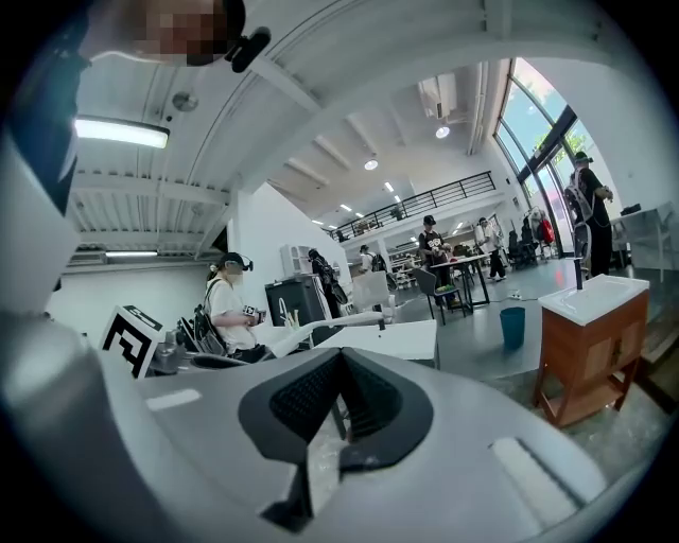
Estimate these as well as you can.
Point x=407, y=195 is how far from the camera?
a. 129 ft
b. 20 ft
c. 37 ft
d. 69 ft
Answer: b.
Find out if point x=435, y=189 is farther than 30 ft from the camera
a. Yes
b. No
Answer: b.
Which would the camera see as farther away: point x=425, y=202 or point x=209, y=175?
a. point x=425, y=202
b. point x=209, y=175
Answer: a.
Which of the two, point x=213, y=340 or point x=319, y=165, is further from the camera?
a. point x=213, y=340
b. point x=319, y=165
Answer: b.
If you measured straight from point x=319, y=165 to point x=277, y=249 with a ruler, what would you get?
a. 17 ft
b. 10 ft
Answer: a.
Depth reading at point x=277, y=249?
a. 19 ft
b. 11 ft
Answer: b.
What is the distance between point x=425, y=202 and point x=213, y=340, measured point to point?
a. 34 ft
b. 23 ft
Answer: b.
